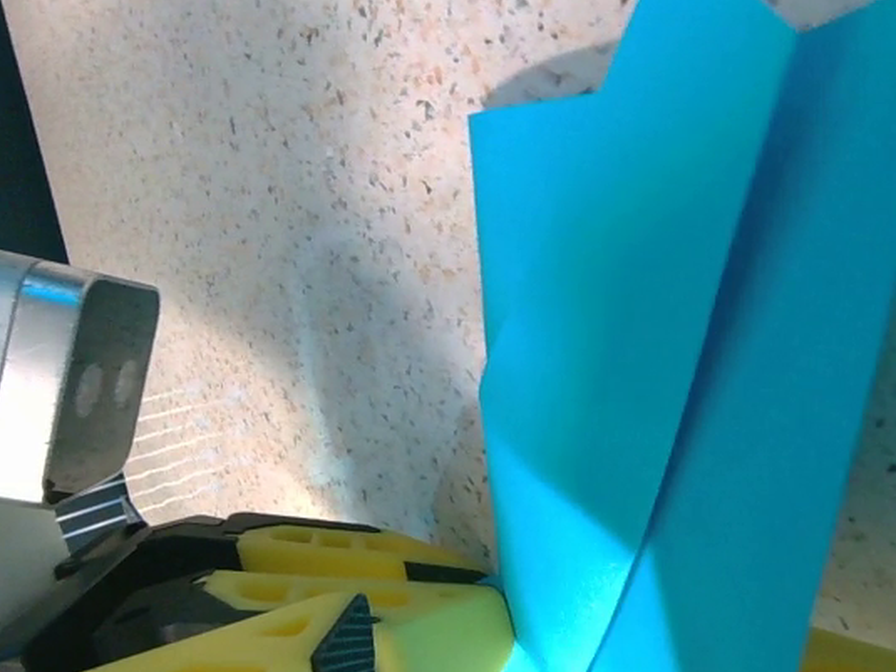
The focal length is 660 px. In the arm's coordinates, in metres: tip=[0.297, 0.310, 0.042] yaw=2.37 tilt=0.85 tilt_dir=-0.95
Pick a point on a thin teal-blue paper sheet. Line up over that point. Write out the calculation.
Thin teal-blue paper sheet: pixel (622, 225)
Where the gripper would land: (600, 572)
Gap right in the picture ~ -0.003 m
Gap up in the picture ~ 0.054 m
Picture right, in the arm's axes = (cos(yaw), sin(yaw)) = (cos(2.37), sin(2.37)) = (-0.717, 0.697)
Picture up, in the arm's axes = (-sin(yaw), cos(yaw)) = (-0.697, -0.717)
Move = gap right * picture right + gap up * picture up = -0.003 * (-0.717, 0.697) + 0.054 * (-0.697, -0.717) = (-0.035, -0.041) m
New position = tip + move = (0.297, 0.310) + (-0.035, -0.041) = (0.262, 0.269) m
Length of the move = sqrt((-0.035)**2 + (-0.041)**2) = 0.054 m
Already lined up (within 0.02 m)? 0.054 >= 0.02, so no
